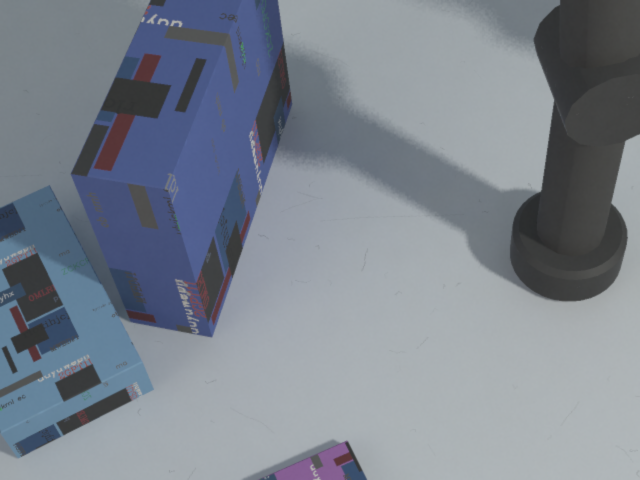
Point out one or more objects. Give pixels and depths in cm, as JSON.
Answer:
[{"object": "box", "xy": [56, 330], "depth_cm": 74.4}]

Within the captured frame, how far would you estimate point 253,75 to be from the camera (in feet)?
2.526

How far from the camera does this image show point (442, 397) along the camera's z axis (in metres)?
0.740

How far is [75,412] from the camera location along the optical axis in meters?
0.730

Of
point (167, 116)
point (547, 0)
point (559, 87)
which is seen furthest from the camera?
point (547, 0)

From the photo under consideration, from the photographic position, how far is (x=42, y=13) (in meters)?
0.965

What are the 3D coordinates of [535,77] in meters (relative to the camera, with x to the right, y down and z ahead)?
(0.165, -0.124, 0.887)

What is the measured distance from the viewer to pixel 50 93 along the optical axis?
2.997 feet

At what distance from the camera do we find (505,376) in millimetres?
745

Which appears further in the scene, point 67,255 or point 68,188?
point 68,188

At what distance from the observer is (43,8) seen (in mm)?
969

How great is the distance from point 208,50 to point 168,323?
190 millimetres

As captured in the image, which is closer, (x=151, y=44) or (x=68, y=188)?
(x=151, y=44)

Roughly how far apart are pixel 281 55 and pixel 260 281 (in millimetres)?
165

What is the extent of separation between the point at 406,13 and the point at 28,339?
1.327 feet

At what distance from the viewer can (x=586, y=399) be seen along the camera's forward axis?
73.2cm

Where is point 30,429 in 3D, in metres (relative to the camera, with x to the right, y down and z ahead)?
(-0.179, 0.117, 0.719)

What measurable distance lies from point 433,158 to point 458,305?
0.415 ft
